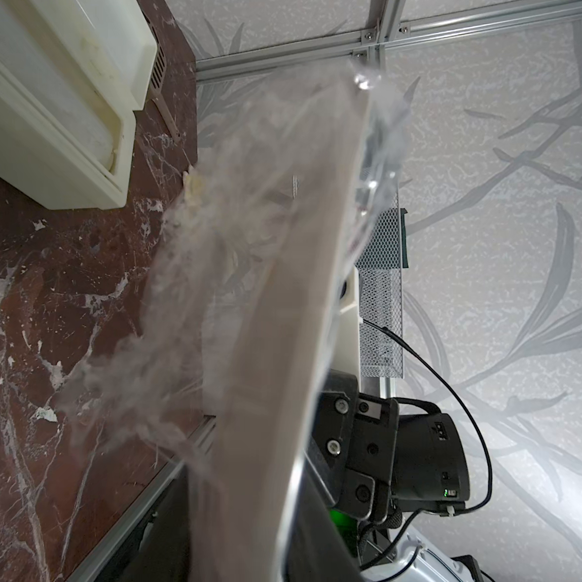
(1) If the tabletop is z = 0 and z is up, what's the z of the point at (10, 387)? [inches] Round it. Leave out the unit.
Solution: 0
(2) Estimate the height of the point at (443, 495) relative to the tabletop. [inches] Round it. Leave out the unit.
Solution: 13
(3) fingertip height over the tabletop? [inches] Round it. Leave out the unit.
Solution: 9
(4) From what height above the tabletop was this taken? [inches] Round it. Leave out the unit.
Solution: 10
